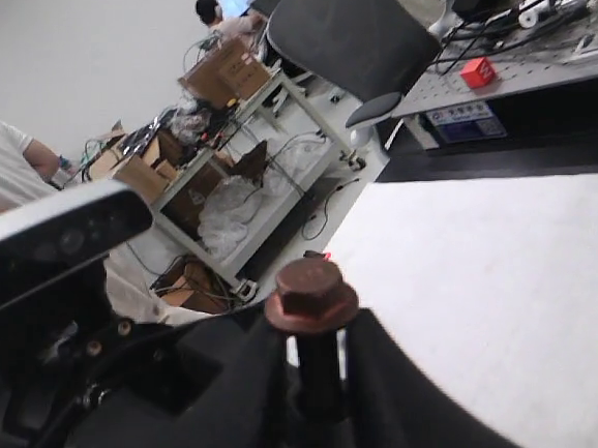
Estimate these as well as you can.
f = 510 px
- Distance of point (2, 288) from the lens?
- Around 19.4 centimeters.
- From where this photo was taken, how far away is the bolt at (310, 296)?
- Around 10.0 centimeters.
- Based on this photo, what's the distance between point (73, 214) and the bolt at (310, 296)?
- Around 14.5 centimeters.
- Report the depth value at point (153, 29).
- Around 363.1 centimeters.
- How far away from the viewer does point (394, 103) sit?
- Around 129.5 centimeters.
- Which one is deeper in the image, point (73, 214) or point (225, 436)?
- Point (73, 214).
- Estimate how far from the lens point (466, 36) is.
- Around 92.2 centimeters.
- In this picture, how far from the camera is point (95, 393)?
- Around 20.2 centimeters.
